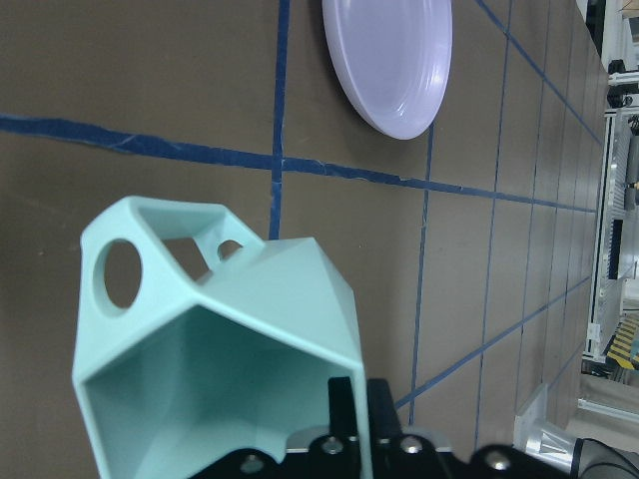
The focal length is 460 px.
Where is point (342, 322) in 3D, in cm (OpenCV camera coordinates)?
(0.6, 2.5, 14.1)

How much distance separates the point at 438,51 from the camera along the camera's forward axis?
46.0cm

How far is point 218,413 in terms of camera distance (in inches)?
7.17

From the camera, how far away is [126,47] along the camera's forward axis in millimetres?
222

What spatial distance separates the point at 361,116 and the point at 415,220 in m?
0.168

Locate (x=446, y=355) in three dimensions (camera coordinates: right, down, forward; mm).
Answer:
(163, 150, 607)

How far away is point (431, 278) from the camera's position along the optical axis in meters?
0.546

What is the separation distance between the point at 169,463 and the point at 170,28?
206mm

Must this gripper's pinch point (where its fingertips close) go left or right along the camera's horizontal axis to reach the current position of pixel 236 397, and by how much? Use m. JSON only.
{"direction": "left", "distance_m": 0.048}

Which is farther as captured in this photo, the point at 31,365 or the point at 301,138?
the point at 301,138

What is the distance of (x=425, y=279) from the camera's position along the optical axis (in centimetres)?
53.0

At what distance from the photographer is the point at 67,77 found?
20.2cm

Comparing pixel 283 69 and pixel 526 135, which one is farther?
pixel 526 135

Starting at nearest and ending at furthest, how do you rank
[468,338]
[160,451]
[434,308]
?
[160,451] → [434,308] → [468,338]

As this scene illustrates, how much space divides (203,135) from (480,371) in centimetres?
62.7

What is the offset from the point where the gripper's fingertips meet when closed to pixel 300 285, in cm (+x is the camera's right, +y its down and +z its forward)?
(-2.0, -4.3, -1.1)

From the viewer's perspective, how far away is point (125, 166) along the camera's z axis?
228mm

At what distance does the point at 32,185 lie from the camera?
19.5cm

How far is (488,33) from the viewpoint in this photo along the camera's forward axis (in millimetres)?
623

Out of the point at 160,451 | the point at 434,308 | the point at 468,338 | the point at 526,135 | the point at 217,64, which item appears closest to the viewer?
the point at 160,451

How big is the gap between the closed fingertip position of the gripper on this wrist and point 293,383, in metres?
0.049

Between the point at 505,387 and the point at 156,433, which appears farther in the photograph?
the point at 505,387

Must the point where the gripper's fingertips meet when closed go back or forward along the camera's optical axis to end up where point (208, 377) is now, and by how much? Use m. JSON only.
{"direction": "forward", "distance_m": 0.026}

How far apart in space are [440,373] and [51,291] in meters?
0.496

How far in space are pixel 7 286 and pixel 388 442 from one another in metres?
0.168

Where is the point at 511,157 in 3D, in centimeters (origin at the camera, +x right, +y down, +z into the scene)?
(31.3, -13.9, 76.4)

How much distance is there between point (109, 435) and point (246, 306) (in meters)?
0.069
